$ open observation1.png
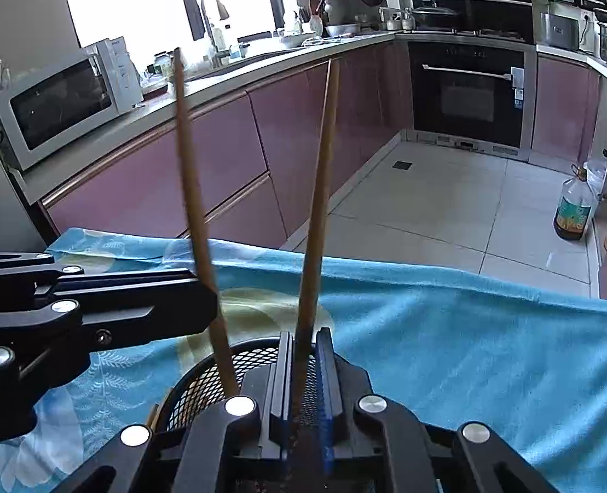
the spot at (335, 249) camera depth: 1.5 m
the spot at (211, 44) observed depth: 1.3 m
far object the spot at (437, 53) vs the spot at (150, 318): the spot at (437, 53)
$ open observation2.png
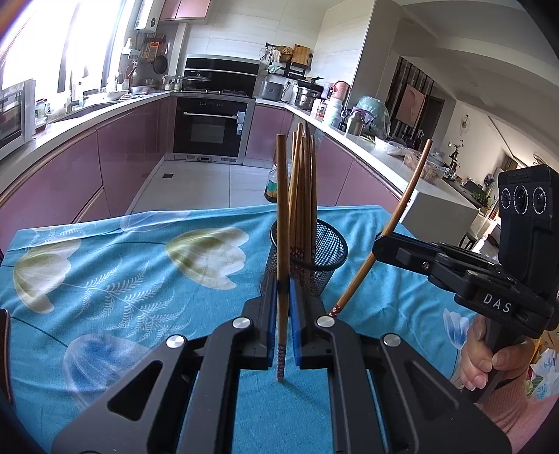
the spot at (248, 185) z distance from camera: 2.1 m
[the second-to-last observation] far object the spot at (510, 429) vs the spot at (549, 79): the spot at (549, 79)
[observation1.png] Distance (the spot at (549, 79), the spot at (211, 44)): 1.9 m
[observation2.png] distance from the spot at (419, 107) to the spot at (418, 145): 1.5 m
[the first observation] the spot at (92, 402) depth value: 0.2 m
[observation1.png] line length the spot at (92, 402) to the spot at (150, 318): 0.2 m
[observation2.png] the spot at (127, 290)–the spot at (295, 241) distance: 0.2 m
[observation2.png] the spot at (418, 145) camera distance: 2.2 m
